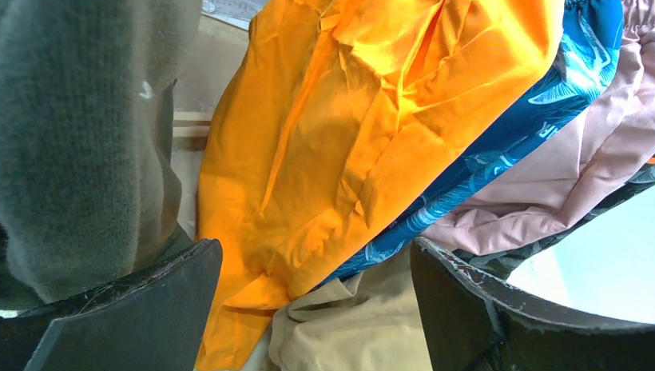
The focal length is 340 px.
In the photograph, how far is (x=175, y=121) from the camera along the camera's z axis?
16.08 inches

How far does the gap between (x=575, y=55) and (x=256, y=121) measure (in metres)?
0.278

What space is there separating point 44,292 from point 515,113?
0.225 m

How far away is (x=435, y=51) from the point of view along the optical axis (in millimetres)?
200

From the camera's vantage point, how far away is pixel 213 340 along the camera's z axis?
0.327m

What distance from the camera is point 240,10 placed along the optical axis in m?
0.604

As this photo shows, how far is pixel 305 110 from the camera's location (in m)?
0.314

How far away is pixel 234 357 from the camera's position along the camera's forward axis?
344 millimetres

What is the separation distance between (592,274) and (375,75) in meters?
0.852

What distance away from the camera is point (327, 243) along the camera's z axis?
273mm

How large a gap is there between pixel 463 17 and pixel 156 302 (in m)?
0.193

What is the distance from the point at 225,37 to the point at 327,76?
1.129ft

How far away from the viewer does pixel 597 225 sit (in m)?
0.803

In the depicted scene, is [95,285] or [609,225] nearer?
[95,285]

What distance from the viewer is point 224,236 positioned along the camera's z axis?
0.376 metres

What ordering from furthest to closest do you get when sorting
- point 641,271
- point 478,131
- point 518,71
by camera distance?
1. point 641,271
2. point 478,131
3. point 518,71

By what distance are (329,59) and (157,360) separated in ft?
0.816

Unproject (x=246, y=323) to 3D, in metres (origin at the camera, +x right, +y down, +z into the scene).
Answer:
(-0.082, 0.139, 0.345)

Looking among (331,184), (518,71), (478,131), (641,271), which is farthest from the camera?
(641,271)

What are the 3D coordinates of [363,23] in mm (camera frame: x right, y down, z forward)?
(27, -120, 253)

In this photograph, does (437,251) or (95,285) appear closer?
(95,285)

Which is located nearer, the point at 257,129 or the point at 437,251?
the point at 437,251

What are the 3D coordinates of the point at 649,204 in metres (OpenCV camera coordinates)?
(0.709, 0.041, 0.736)
